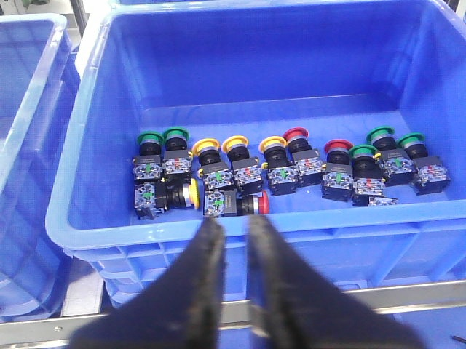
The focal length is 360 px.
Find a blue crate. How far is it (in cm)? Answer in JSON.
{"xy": [39, 78], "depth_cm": 36.3}
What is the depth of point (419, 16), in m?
0.465
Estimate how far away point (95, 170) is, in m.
0.326
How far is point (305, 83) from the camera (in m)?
0.543
